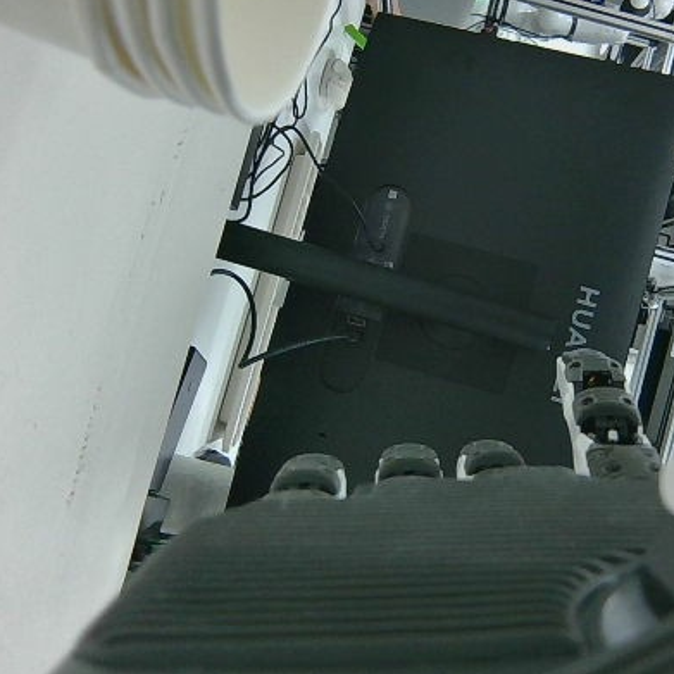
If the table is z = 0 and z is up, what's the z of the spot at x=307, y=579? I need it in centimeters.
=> 16.1
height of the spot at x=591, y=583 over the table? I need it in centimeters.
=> 18.9
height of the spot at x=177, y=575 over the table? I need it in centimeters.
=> 14.8
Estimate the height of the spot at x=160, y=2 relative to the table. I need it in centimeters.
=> 11.7
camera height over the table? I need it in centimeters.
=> 16.8
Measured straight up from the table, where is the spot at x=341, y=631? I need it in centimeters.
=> 16.6
